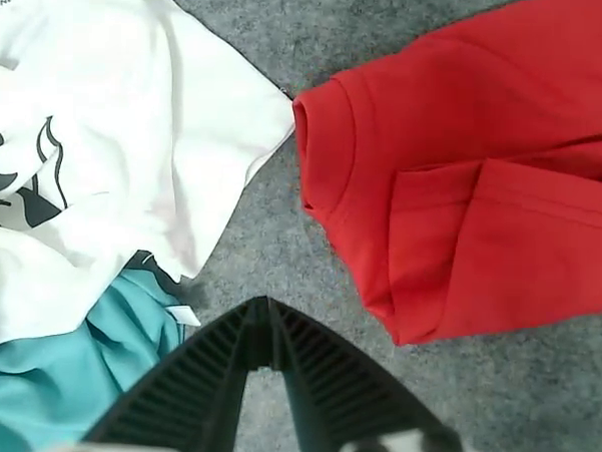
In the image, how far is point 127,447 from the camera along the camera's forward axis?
0.075m

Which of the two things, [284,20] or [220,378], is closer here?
[220,378]

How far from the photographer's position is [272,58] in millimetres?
188

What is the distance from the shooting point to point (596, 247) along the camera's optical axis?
0.612 ft

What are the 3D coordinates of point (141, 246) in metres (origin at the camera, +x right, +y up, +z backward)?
(-0.065, -0.008, -0.184)

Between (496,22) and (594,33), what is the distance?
38 mm

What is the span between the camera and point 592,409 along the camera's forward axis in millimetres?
207

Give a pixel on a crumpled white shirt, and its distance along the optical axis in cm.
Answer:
(98, 122), 18.2 cm

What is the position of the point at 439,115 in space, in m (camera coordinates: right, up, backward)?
(0.057, 0.045, -0.188)

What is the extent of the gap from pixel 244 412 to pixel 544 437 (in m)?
0.142

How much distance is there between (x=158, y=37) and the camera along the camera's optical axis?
17.9 cm

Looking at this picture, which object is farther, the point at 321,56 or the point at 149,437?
the point at 321,56

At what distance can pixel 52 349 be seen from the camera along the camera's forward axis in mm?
203

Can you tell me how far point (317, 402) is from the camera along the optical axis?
0.294 ft

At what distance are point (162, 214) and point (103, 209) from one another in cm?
2.5

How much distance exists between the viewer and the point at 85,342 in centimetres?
20.0

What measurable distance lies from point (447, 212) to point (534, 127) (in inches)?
1.95
